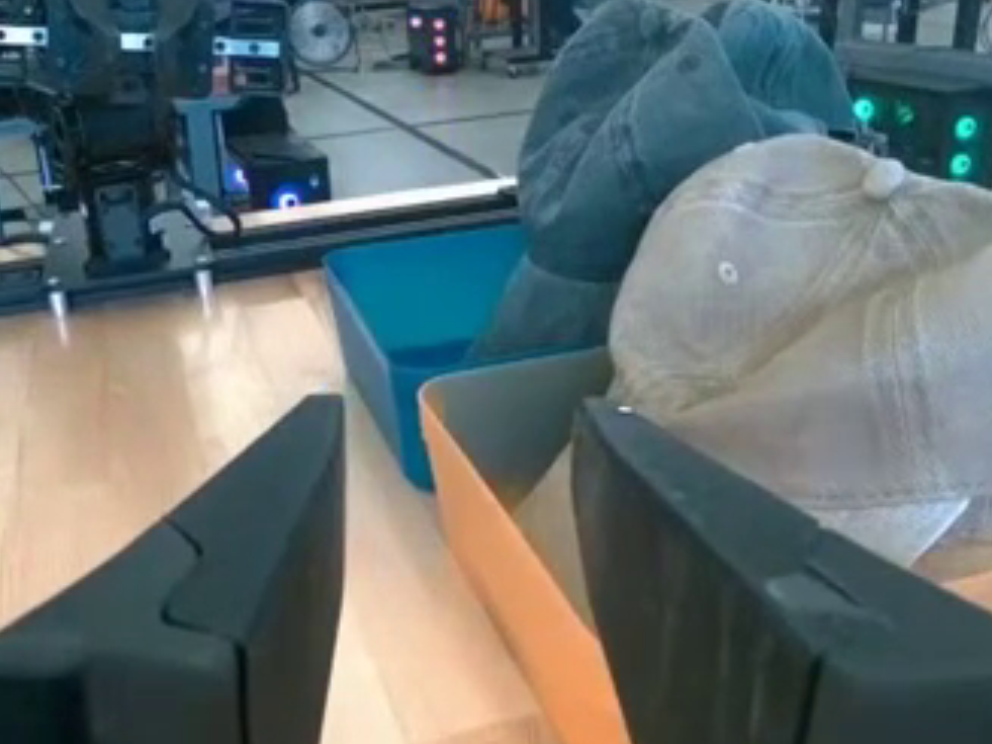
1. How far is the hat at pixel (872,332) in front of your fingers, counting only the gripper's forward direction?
6.8 inches
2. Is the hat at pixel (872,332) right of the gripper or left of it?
right
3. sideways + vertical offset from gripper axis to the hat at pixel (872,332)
right 5.4 inches / down 2.2 inches
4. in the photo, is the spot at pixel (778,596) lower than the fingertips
yes
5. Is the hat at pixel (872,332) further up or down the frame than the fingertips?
up
